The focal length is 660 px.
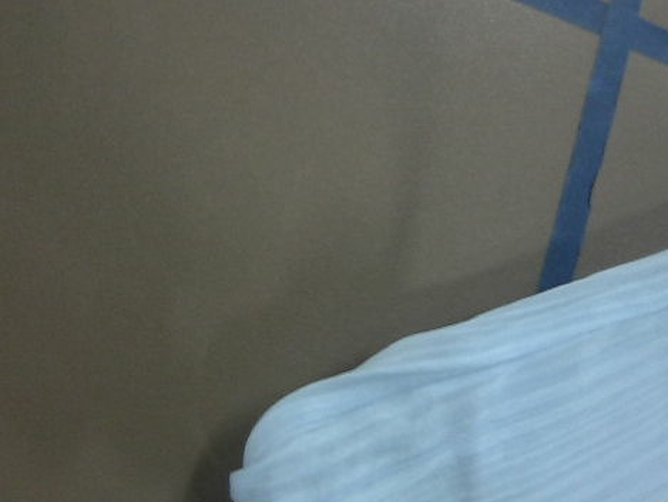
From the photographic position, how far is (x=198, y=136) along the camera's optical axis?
0.156m

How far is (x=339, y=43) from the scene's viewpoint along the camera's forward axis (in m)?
0.161

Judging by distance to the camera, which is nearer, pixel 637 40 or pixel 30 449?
pixel 30 449

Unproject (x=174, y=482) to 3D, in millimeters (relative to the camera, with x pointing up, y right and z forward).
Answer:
(-54, -37, 156)

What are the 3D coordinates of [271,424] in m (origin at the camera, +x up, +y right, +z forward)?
(-0.039, -0.014, 0.152)

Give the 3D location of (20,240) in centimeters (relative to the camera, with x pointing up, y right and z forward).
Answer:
(0.2, -7.0, 14.7)

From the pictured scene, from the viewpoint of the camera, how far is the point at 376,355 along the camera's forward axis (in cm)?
16.2

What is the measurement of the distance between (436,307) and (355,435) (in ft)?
0.126

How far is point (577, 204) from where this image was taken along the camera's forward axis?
184 millimetres

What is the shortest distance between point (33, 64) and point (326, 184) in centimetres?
7.3

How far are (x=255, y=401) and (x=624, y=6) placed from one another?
0.488ft

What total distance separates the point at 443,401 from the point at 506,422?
0.019 metres

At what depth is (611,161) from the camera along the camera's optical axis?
0.612 feet

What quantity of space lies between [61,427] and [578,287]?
0.131m

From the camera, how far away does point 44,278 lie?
5.84 inches

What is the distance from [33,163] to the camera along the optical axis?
5.79 inches

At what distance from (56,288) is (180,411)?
40mm

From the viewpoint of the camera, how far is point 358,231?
0.548ft

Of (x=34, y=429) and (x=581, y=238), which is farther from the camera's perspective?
(x=581, y=238)

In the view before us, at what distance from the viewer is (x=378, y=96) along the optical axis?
16.4 centimetres

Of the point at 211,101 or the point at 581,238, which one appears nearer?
the point at 211,101
